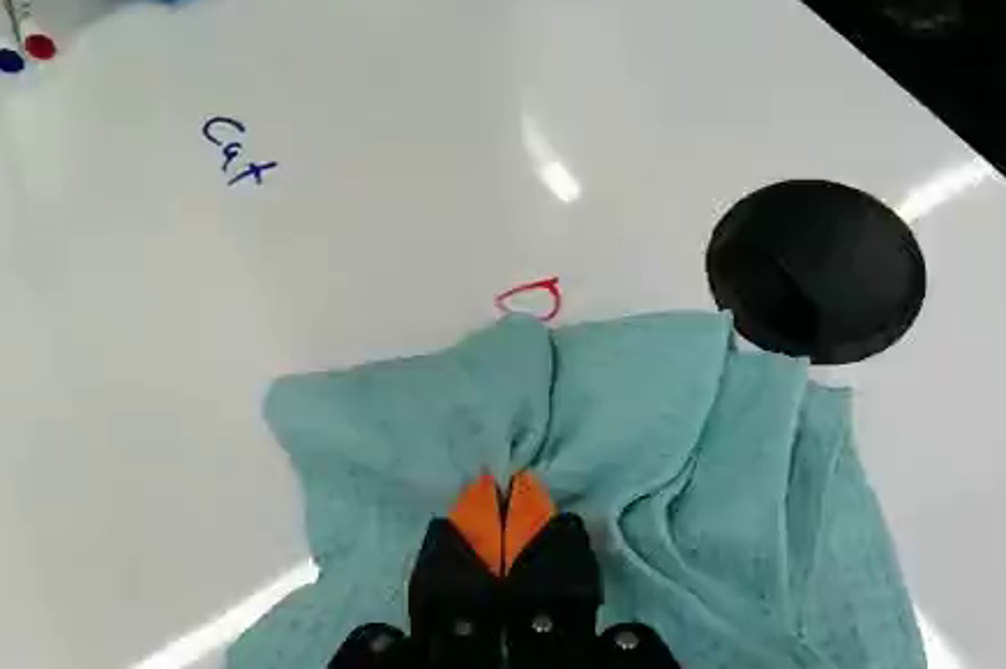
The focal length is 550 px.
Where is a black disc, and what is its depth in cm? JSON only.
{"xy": [815, 268], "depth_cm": 23.6}
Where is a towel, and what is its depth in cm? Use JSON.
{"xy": [709, 469], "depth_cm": 19.8}
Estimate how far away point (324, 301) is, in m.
0.266
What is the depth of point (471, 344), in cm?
23.1
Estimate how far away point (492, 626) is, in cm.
12.9
